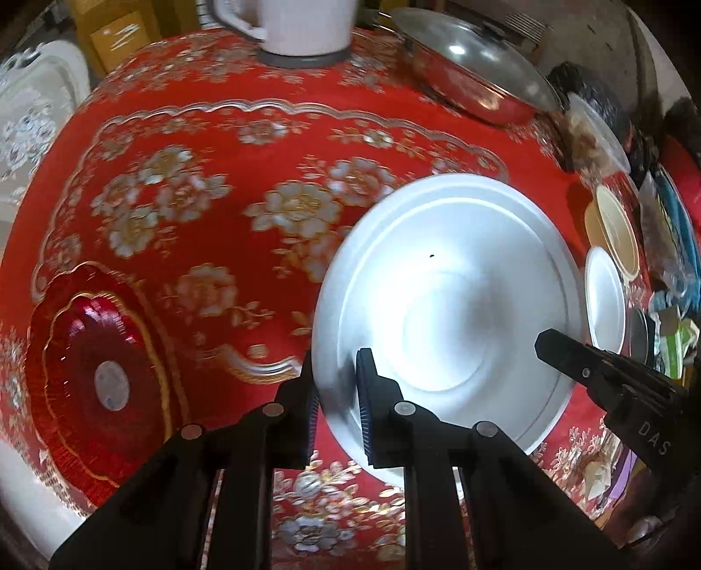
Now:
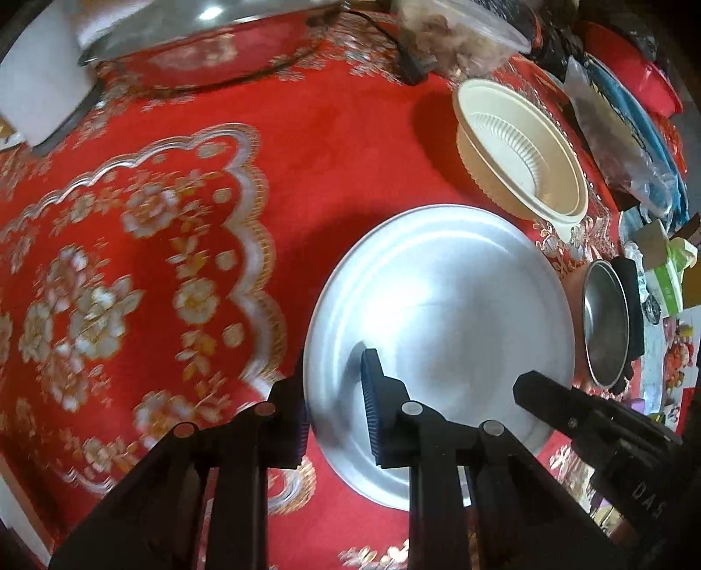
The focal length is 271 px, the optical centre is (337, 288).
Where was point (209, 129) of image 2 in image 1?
[479, 147]
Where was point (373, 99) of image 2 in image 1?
[551, 174]
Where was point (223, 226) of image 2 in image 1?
hidden
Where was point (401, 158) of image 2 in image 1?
[563, 214]
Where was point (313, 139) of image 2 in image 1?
[531, 186]
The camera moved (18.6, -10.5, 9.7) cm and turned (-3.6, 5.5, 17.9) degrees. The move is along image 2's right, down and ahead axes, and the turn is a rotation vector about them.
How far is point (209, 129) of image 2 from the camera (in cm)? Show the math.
Match in image 1: (479, 147)
Lens distortion: too large to triangulate
Depth by eye ≈ 16.9 cm
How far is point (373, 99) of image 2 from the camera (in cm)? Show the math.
Match in image 1: (551, 174)
Lens distortion: too large to triangulate
Depth by eye ≈ 19.3 cm
